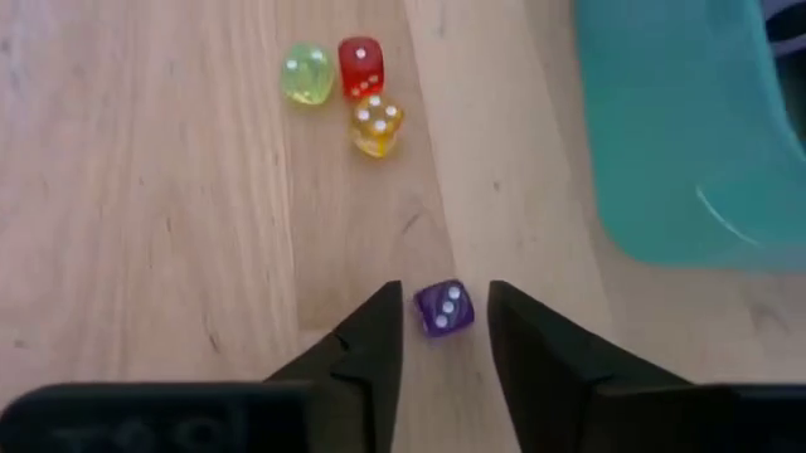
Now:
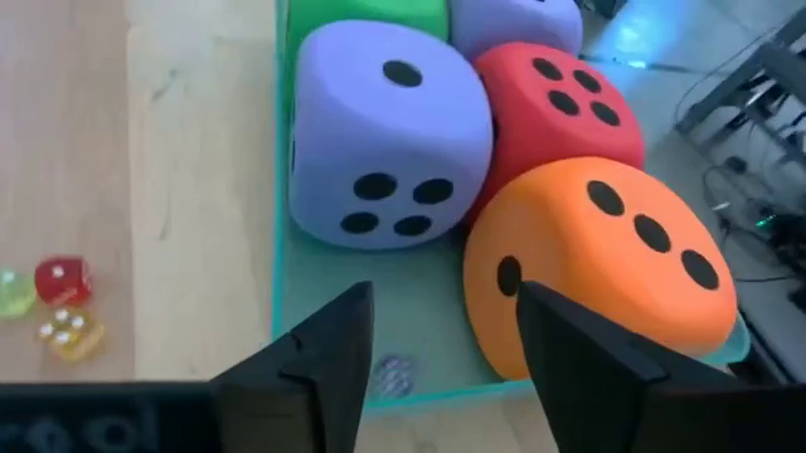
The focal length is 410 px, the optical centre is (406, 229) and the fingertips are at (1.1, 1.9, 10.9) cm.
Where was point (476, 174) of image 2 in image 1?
out of view
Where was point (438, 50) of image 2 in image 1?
out of view
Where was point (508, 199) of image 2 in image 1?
out of view
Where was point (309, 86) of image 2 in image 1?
out of view
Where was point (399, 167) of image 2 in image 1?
out of view
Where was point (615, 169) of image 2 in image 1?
out of view
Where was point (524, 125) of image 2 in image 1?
out of view
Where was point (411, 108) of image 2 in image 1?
out of view
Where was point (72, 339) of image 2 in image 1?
[389, 129]
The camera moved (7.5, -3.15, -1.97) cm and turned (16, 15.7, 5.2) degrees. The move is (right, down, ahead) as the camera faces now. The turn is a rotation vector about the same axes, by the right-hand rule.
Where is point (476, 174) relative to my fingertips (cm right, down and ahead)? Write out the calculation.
Match in image 1: out of view, so can't triangulate
Depth ~ 17.0 cm
Right of the camera = (x - centre x) * depth / focal length = (476 - 406) * 17.0 / 410 = 2.9 cm
Down from the camera = (y - centre y) * depth / focal length = (174 - 229) * 17.0 / 410 = -2.3 cm
Offset = (right, down, depth) - fingertips = (2.9, -2.3, 17.0) - (1.1, 1.9, 10.9) = (1.8, -4.2, 6.1) cm
Between the fingers? no
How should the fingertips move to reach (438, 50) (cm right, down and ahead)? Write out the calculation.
Match in image 1: out of view, so can't triangulate
Depth ~ 18.4 cm
Right of the camera = (x - centre x) * depth / focal length = (438 - 406) * 18.4 / 410 = 1.4 cm
Down from the camera = (y - centre y) * depth / focal length = (50 - 229) * 18.4 / 410 = -8.0 cm
Offset = (right, down, depth) - fingertips = (1.4, -8.0, 18.4) - (1.1, 1.9, 10.9) = (0.3, -9.9, 7.5) cm
Between the fingers? no
